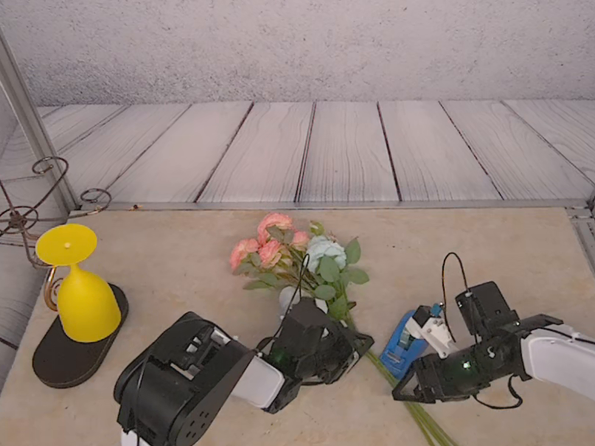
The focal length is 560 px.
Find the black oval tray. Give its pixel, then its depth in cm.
(44, 349), 99.2 cm
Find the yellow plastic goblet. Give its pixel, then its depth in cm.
(88, 310), 78.1 cm
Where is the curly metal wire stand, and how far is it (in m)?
(22, 220), 0.783 m
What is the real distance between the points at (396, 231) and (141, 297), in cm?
54.1
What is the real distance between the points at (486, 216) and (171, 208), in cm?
70.5
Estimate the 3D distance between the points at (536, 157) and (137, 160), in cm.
85.0
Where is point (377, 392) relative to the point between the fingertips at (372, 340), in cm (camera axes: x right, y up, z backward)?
0.3, -7.9, 4.7
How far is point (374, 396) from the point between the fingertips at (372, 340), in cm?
9.8
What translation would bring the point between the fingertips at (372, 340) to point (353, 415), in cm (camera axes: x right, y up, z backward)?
-3.9, -11.5, 5.7
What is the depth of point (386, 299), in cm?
107.4
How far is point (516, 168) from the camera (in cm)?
121.2
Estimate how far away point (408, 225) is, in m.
1.21
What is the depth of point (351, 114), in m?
1.11
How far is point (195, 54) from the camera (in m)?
1.01
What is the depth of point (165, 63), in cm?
102.0
